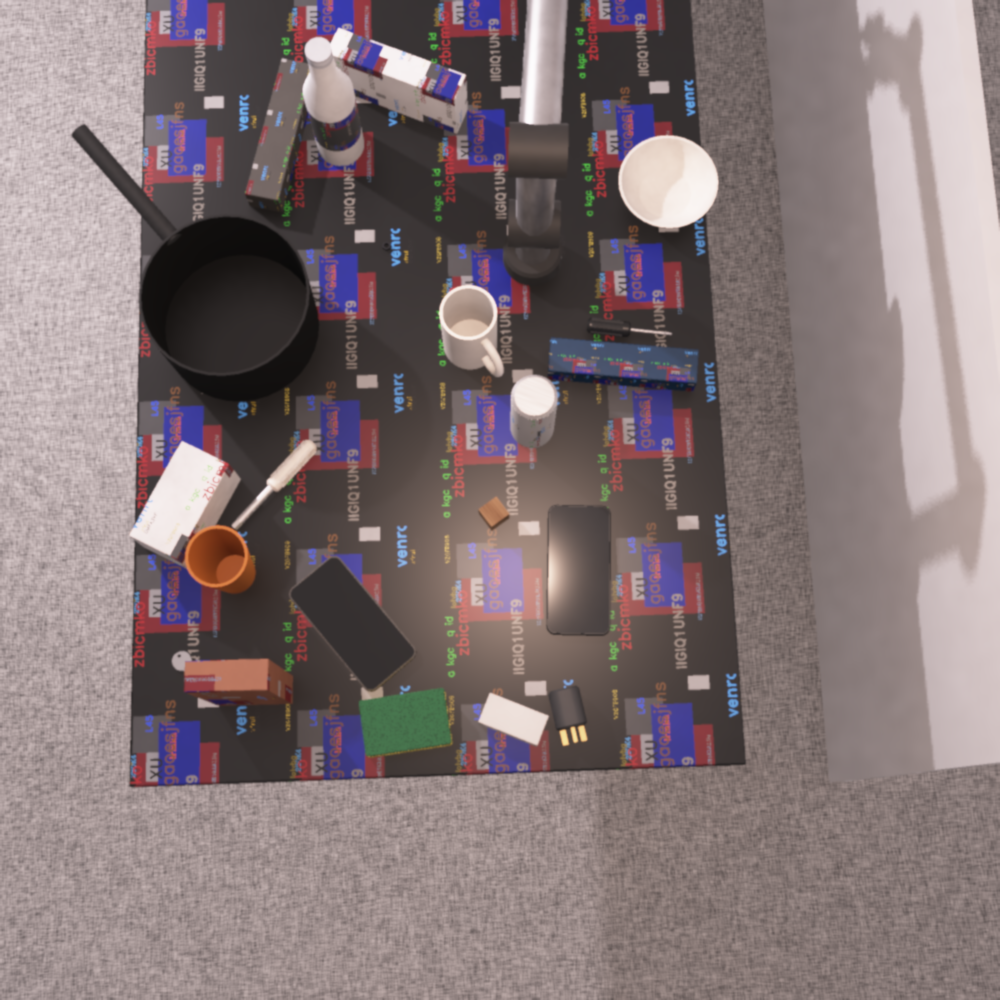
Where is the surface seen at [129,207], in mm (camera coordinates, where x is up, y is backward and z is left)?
(545, -2658, 690)

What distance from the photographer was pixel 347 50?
176.5cm

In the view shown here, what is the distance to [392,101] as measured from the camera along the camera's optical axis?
182.0 cm

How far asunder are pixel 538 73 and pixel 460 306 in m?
0.328

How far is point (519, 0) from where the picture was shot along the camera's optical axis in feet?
6.166

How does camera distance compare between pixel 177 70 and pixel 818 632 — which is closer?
pixel 177 70

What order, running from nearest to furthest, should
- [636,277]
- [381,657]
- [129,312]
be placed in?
[381,657]
[636,277]
[129,312]

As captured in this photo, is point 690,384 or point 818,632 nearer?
point 690,384

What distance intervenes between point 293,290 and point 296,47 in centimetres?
33.8

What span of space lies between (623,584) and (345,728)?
14.58 inches

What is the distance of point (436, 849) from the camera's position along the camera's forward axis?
7.881ft

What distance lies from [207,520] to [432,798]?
2.984 ft

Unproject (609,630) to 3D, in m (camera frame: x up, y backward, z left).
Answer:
(-0.154, -1.690, -0.130)

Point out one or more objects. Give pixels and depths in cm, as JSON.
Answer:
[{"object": "pot", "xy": [220, 295], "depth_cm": 178.6}, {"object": "bottle", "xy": [331, 106], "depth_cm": 168.5}]

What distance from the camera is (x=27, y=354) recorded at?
2596 mm

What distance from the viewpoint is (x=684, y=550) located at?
171.7cm

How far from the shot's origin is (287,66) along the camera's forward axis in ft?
5.966

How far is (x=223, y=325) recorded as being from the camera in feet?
5.830
